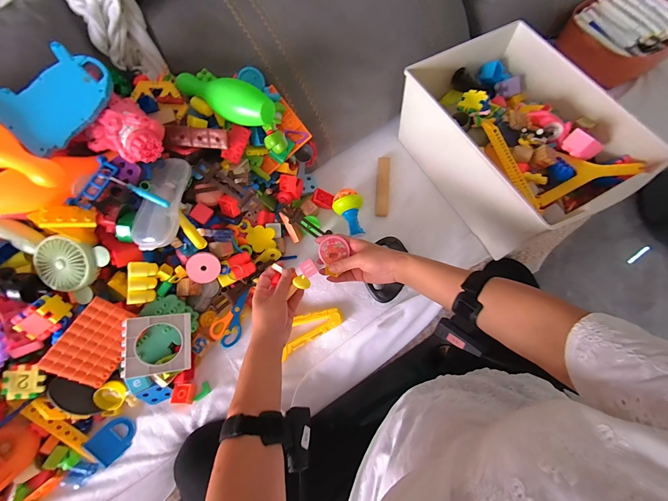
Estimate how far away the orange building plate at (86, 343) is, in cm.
47.8
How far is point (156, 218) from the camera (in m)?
0.476
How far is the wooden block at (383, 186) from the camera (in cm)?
67.7
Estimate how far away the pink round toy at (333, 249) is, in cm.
51.5
